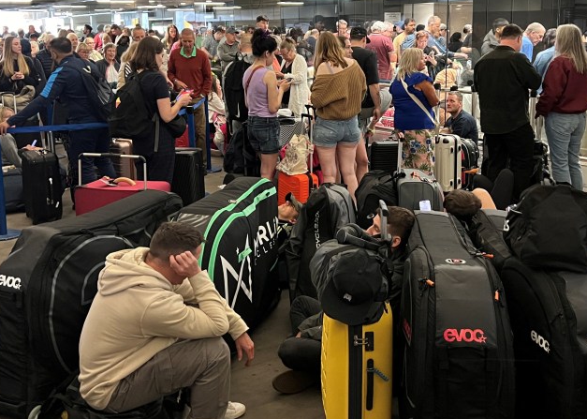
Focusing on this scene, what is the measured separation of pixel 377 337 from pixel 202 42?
12431 millimetres

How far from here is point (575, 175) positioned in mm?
6321

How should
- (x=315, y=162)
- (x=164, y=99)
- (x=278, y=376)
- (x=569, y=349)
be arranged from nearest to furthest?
(x=569, y=349)
(x=278, y=376)
(x=164, y=99)
(x=315, y=162)

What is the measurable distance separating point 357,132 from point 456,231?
290cm

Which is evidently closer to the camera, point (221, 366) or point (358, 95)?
point (221, 366)

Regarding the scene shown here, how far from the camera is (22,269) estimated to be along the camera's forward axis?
3334 millimetres

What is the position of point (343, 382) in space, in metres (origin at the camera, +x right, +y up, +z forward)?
(0.20, -0.69, 2.91)

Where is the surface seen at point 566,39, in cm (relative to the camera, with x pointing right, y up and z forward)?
(232, 143, 588)

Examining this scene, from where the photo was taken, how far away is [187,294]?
120 inches

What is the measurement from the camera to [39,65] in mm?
10325

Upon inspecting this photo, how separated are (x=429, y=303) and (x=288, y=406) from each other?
1128 mm

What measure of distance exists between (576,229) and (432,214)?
97 cm

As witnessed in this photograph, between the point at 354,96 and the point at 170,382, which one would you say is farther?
the point at 354,96

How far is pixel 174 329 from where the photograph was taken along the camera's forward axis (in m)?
2.88

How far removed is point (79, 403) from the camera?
307 cm

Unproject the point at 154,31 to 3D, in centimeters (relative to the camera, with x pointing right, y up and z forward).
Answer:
(-288, 369, 1495)

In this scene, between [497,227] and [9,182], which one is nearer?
[497,227]

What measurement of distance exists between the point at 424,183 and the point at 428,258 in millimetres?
1880

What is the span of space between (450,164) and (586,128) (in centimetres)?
235

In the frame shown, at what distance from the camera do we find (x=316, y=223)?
4597 mm

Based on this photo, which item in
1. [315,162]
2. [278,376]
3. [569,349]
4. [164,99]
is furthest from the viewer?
[315,162]

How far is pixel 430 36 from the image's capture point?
29.5ft

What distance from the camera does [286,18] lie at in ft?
40.2
